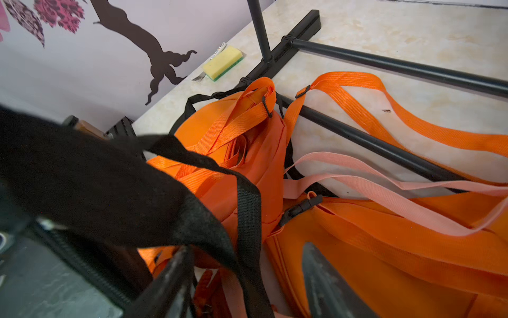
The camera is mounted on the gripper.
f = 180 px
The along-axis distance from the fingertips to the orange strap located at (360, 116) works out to twenty-five centimetres.
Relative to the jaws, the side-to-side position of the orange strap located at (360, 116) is twenty centimetres to the right.
